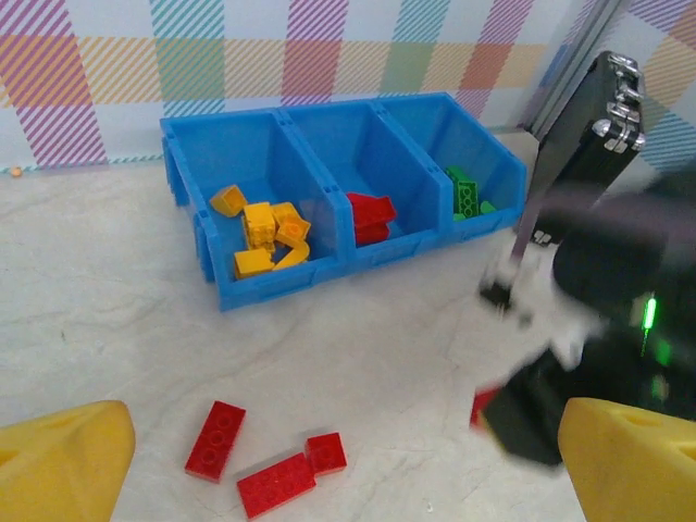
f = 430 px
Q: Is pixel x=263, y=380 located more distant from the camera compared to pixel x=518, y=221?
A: No
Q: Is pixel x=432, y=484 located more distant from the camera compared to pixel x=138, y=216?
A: No
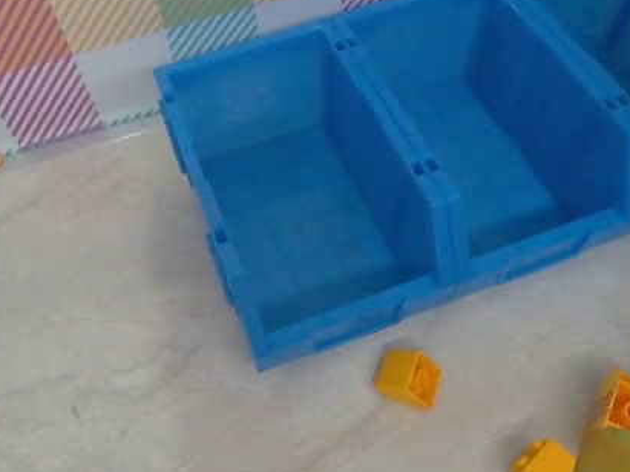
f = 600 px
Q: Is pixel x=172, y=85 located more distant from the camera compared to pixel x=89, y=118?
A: No
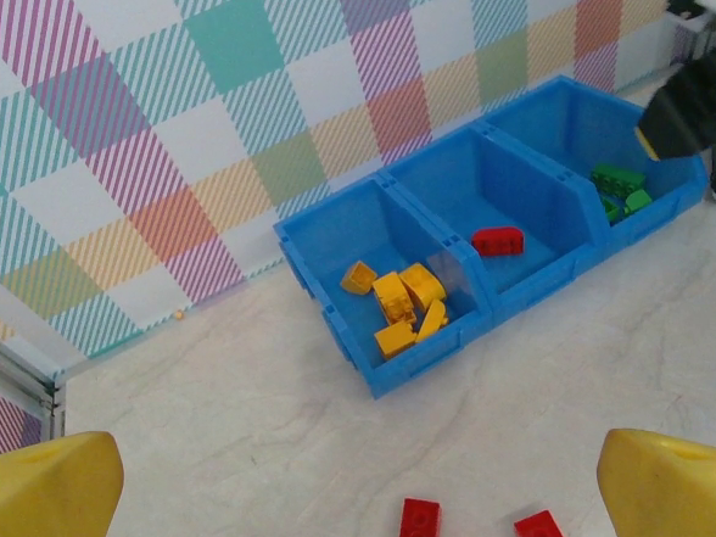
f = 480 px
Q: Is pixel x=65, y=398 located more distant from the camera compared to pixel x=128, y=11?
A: Yes
